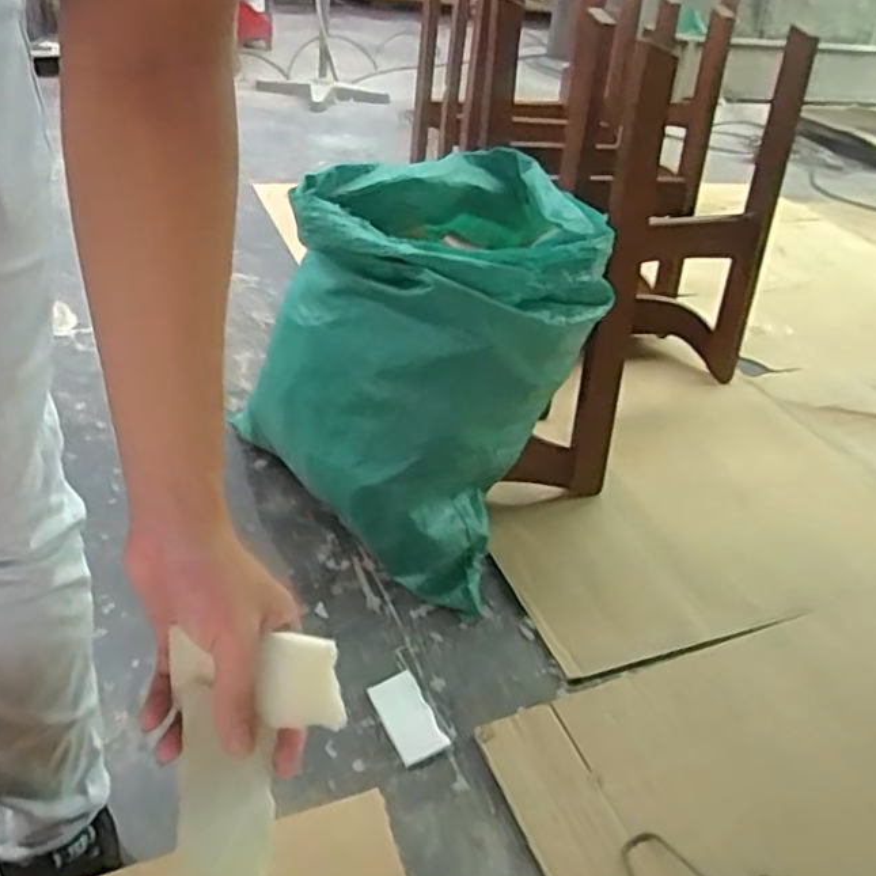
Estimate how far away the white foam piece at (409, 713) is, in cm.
96.6
